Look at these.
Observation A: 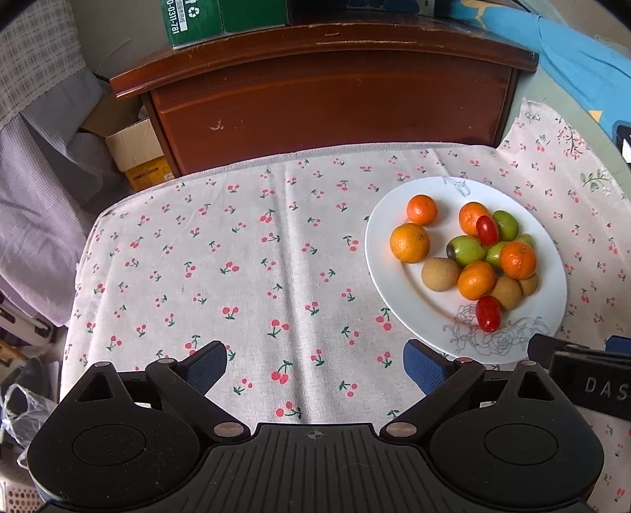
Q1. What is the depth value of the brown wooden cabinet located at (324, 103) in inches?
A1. 11 inches.

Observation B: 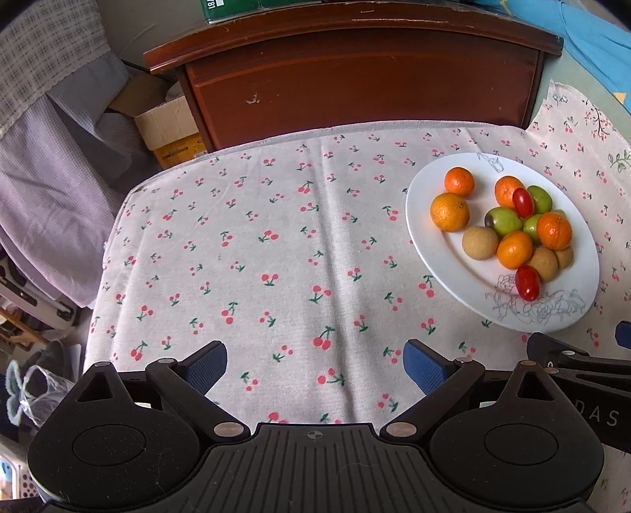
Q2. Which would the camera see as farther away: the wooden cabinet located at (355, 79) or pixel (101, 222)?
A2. Pixel (101, 222).

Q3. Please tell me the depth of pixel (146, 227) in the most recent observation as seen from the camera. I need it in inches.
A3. 11 inches.

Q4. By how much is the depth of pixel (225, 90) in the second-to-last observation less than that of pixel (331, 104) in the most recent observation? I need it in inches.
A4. 2 inches.

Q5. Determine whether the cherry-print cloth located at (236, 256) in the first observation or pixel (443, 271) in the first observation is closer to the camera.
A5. Pixel (443, 271) in the first observation.

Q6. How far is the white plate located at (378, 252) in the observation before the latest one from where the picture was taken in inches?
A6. 9 inches.

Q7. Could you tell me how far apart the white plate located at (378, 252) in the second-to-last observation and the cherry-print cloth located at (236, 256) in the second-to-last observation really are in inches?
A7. 5 inches.

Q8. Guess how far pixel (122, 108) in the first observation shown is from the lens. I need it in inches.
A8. 17 inches.

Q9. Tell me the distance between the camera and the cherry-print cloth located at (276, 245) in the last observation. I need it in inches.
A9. 10 inches.

